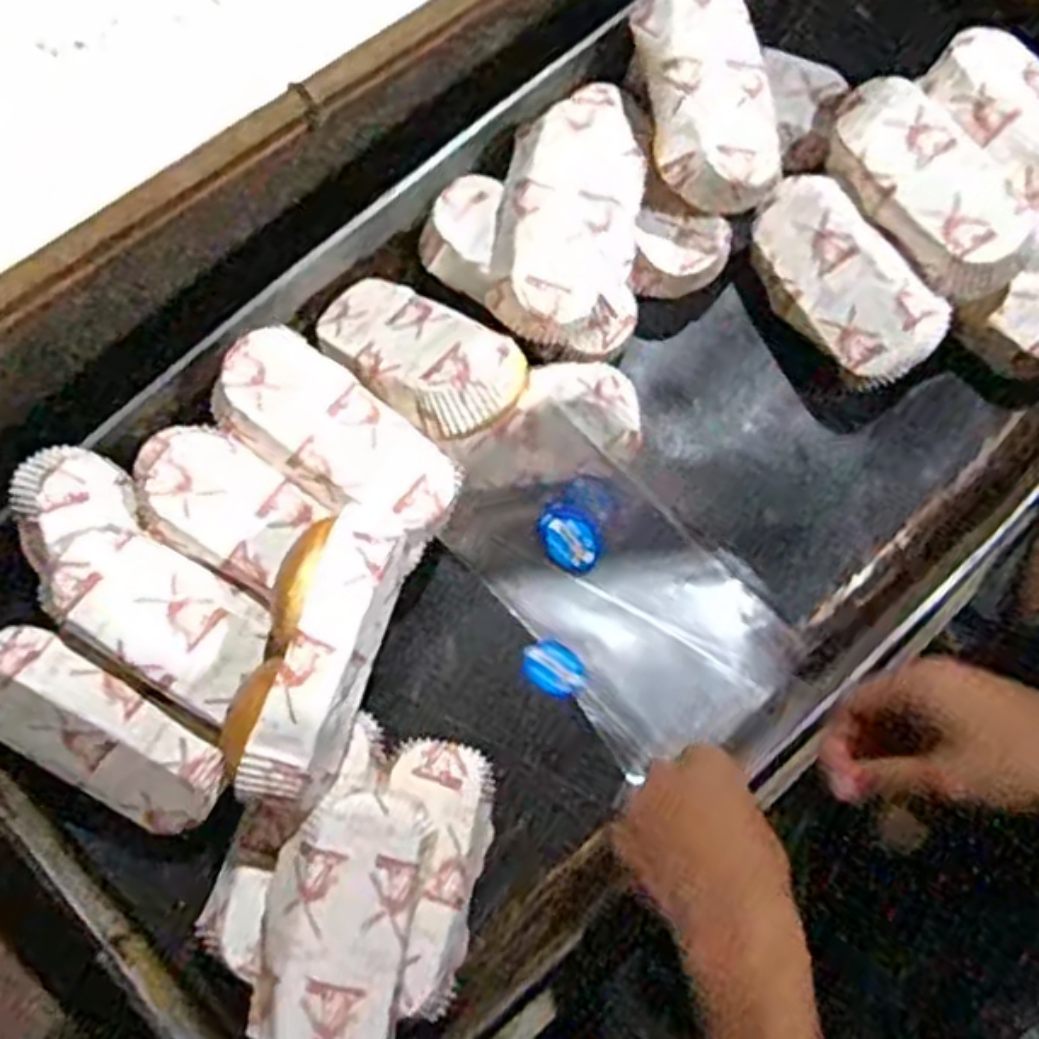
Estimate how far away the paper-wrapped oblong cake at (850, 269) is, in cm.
63.4
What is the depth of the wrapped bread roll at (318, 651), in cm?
49.2
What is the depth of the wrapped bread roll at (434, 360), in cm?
58.9
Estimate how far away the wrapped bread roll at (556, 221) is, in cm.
60.5
